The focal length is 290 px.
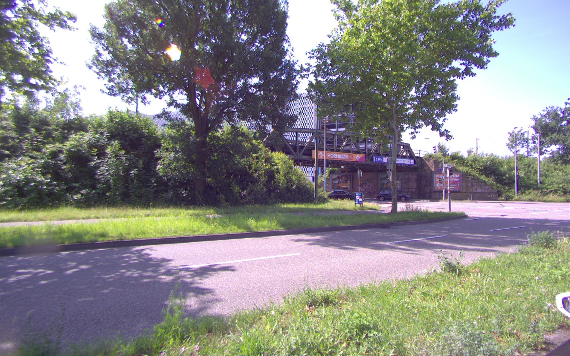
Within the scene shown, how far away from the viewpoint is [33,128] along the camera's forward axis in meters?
19.9

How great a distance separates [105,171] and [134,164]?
2915 mm

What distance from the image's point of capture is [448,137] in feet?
60.2

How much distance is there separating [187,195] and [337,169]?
118ft

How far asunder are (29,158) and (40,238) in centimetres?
1291

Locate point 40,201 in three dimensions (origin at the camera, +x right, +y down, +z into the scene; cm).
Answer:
(-1376, 116, 1630)

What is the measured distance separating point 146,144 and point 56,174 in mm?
5824

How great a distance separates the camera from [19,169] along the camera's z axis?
17.2 m

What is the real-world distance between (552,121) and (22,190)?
81049 millimetres

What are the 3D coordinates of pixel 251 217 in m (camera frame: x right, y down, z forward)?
(-1.39, 1.42, 11.47)

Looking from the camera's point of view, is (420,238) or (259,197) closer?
(420,238)

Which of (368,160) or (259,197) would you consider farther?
(368,160)

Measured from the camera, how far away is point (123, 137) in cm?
2277

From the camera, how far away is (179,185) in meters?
21.3

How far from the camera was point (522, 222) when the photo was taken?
13468mm

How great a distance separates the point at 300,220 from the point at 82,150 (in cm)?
1636

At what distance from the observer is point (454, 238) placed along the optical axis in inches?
345

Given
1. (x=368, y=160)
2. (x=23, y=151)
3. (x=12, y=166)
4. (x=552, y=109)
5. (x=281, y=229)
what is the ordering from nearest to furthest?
(x=281, y=229)
(x=12, y=166)
(x=23, y=151)
(x=368, y=160)
(x=552, y=109)

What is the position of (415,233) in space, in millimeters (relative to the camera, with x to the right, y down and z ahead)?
(4360, 1764, 9961)

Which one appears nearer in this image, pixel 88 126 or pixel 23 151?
pixel 23 151

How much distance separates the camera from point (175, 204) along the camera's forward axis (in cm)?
1934

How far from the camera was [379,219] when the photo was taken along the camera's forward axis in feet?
43.1

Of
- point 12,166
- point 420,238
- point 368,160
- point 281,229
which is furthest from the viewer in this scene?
point 368,160
